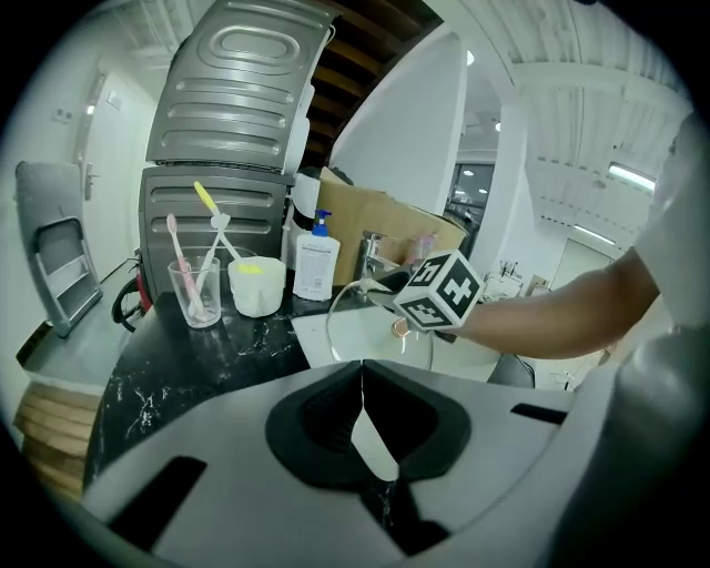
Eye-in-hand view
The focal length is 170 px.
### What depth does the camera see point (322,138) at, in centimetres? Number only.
159.9

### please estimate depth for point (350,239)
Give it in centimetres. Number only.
56.2

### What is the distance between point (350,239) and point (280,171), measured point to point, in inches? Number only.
13.5

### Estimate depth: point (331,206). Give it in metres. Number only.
0.658

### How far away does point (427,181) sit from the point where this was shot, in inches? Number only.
36.0

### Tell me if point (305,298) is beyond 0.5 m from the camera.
No

